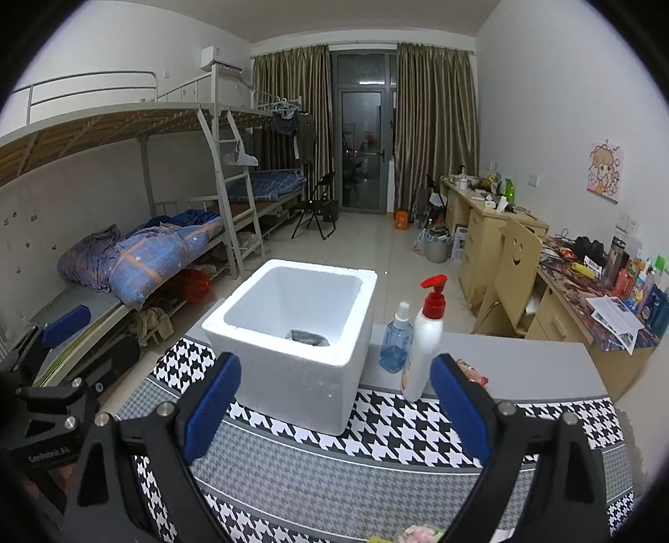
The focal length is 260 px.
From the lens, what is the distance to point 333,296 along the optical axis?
1.239 ft

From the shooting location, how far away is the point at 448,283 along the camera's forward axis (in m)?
2.086

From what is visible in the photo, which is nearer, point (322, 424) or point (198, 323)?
point (322, 424)

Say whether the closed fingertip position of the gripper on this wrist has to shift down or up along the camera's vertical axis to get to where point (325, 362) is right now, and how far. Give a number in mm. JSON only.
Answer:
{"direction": "down", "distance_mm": 34}

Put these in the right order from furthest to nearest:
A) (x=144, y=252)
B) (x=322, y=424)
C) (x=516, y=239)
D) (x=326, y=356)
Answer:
1. (x=144, y=252)
2. (x=516, y=239)
3. (x=322, y=424)
4. (x=326, y=356)

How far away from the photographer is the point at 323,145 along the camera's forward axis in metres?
3.325

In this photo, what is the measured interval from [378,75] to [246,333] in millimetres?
4042

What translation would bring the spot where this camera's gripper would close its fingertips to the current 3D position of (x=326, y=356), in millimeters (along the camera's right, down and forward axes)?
(-9, 30, 100)

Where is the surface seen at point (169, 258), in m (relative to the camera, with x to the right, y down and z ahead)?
(-0.879, -0.140, 1.160)

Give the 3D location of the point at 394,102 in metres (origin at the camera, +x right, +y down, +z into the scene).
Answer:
(0.846, -2.612, 2.918)

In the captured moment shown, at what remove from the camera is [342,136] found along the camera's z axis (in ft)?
11.079

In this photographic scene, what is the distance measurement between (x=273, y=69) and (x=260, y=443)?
14.461 ft

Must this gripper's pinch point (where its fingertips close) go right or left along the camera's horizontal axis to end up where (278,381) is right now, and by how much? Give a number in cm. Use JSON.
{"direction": "left", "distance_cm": 6.3}

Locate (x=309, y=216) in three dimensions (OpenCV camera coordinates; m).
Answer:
(-0.357, -0.960, 3.528)

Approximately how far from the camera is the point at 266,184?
3108mm

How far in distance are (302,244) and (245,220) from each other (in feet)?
2.846

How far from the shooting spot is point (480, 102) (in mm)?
2402

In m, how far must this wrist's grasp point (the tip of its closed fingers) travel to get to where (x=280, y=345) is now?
0.127

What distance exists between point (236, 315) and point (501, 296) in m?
1.254

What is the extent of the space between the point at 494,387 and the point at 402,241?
8.787 ft

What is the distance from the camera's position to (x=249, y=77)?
286.8 centimetres

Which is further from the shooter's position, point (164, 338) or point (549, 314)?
point (164, 338)

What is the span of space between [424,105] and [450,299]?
2.709 metres

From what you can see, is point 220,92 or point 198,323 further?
point 220,92

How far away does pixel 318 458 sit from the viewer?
27.6 centimetres

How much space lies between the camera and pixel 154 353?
4.436 feet

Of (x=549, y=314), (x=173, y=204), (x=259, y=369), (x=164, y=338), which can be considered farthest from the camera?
(x=173, y=204)
